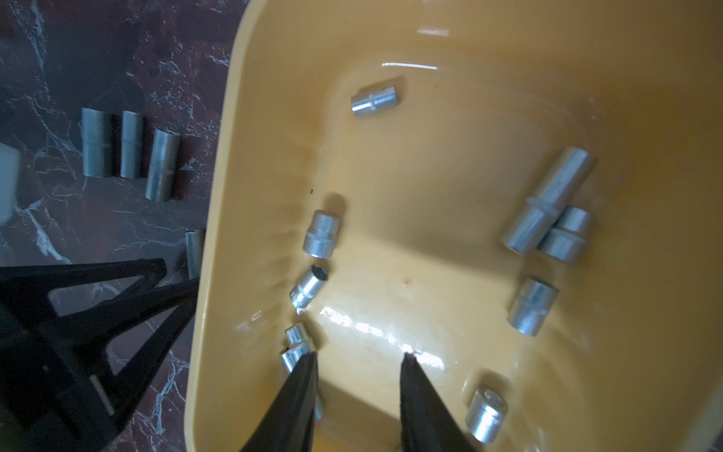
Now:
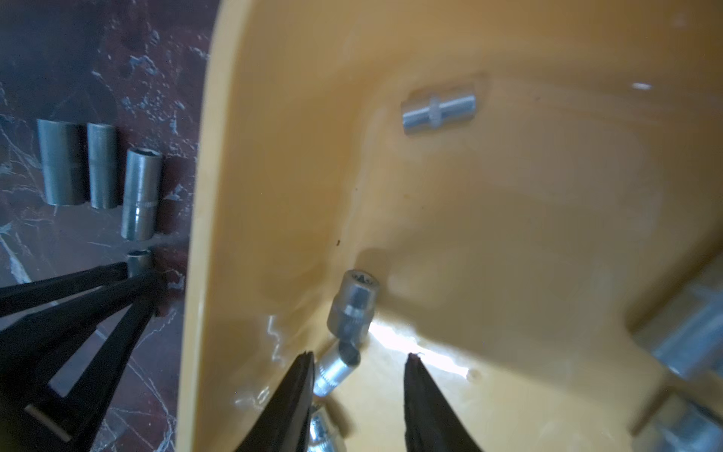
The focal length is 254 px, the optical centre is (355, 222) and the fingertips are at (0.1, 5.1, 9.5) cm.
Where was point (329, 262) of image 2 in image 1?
[304, 206]
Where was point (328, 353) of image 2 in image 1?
[305, 276]
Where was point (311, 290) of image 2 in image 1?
[290, 228]
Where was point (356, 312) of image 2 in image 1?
[325, 234]
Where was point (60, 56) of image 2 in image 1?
[101, 62]
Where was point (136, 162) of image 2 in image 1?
[161, 138]
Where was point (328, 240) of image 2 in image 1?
[304, 189]
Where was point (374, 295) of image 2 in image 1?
[337, 224]
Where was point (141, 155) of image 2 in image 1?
[166, 133]
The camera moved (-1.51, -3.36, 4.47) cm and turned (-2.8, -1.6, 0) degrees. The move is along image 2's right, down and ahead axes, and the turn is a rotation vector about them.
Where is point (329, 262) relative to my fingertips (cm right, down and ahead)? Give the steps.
Match in image 1: (304, 206)
Lens distortion: small
With the camera's turn undone = (304, 206) rotated by (2.8, 1.6, 0) degrees = (311, 194)
Parallax in y = 194 - 262 = -68 px
Pixels from centre = 194 - 222 = -28 px
Depth = (focal length * move down - pixels from centre * move ahead) / parallax = (254 * (-3.36) - (-28) * 4.47) / (-68) = (-853.44 - (-125.16)) / (-68) = -728.28 / (-68) = 10.7 cm
Right of the camera = (x - centre x) * depth / focal length = (329 - 355) * 10.7 / 254 = -1.1 cm
Down from the camera = (y - centre y) * depth / focal length = (262 - 222) * 10.7 / 254 = 1.7 cm
From the fingertips = (right, down, depth) - fingertips = (-1.1, 1.7, 10.7) - (0.1, 5.1, 9.5) = (-1.2, -3.4, 1.2) cm
Between the fingers? no
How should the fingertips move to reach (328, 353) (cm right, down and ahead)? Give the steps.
Match in image 1: (305, 276)
Lens distortion: small
With the camera's turn undone = (305, 276) rotated by (2.8, 1.6, 0) degrees = (313, 263)
Parallax in y = 263 - 353 = -90 px
Pixels from centre = 263 - 222 = 41 px
Depth = (focal length * move down - pixels from centre * move ahead) / parallax = (254 * (-3.36) - 41 * 4.47) / (-90) = (-853.44 - 183.27) / (-90) = -1036.71 / (-90) = 11.5 cm
Right of the camera ≈ -1.2 cm
Down from the camera ≈ 5.6 cm
From the fingertips = (right, down, depth) - fingertips = (-1.2, 5.6, 11.5) - (0.1, 5.1, 9.5) = (-1.3, 0.5, 2.0) cm
Between the fingers? no
